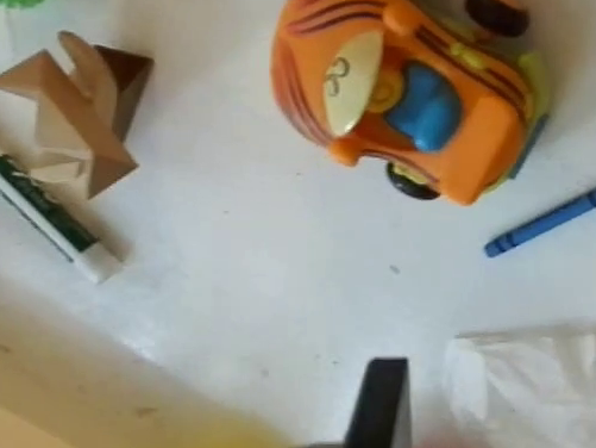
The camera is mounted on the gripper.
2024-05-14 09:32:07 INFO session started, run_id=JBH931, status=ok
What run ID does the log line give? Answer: The run ID in the log line is JBH931.
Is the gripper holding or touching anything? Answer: Nothing that can be clearly seen
What is the direct line distance between the spot @ (x=288, y=304) and the spot at pixel (x=396, y=74)? Answer: Approximately 16.9 cm
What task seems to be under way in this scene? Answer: Possibly tidying a cluttered surface
Check whether the spot at pixel (x=396, y=74) lies at a greater depth than the spot @ (x=288, y=304). Answer: No
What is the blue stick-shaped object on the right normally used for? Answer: It looks like a crayon, which is used for drawing and colouring.
